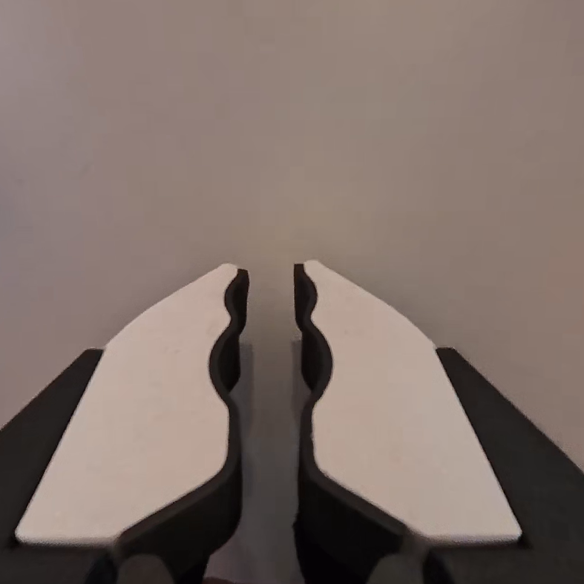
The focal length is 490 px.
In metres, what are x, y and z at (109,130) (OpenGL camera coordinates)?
(-0.076, 0.066, -0.199)

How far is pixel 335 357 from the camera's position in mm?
92

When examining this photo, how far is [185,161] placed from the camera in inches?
7.60

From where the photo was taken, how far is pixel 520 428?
0.257ft

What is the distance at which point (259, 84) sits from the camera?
8.02 inches

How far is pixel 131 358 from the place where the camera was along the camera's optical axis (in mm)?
91

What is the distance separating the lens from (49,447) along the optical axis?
2.85 inches

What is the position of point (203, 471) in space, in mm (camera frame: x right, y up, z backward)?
(-13, -26, -69)

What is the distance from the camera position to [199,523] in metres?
0.07

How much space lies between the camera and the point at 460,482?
0.228ft

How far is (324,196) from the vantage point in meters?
0.19

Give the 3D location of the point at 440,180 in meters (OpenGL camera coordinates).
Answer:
(0.055, 0.042, -0.187)
